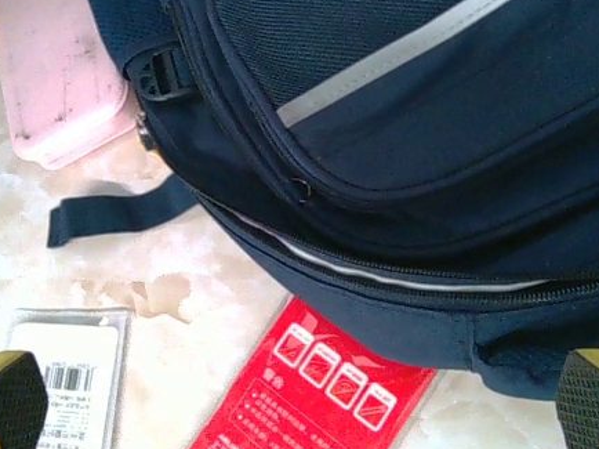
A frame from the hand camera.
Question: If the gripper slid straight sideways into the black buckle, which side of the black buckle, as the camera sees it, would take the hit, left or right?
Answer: right

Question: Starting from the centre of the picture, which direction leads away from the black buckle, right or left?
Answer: right

